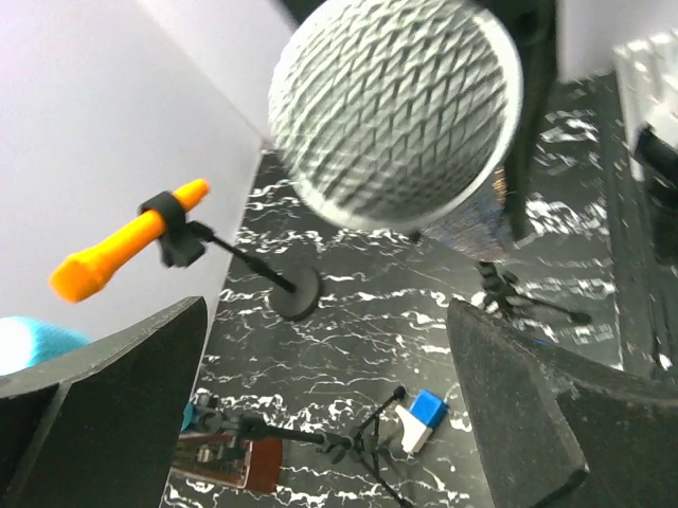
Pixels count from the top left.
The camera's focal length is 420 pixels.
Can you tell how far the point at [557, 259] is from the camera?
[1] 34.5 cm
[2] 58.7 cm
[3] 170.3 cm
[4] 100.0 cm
[2]
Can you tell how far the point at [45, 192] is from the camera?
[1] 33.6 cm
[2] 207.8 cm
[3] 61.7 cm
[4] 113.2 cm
[3]
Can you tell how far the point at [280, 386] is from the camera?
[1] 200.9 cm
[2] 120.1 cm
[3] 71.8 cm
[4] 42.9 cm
[3]
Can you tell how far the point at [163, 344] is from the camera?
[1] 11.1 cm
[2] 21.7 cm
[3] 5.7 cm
[1]
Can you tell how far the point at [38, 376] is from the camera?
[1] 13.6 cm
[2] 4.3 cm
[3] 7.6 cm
[3]
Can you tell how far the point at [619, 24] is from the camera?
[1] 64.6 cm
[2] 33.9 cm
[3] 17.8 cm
[1]
